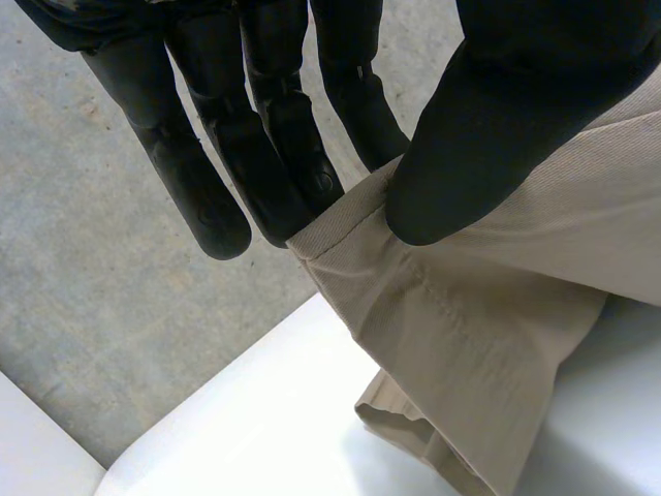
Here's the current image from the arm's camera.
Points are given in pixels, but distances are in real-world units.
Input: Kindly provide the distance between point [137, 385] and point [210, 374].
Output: approx 0.106 metres
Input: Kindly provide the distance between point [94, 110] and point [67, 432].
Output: approx 0.465 metres
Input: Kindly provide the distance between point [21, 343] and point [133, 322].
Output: approx 0.151 metres
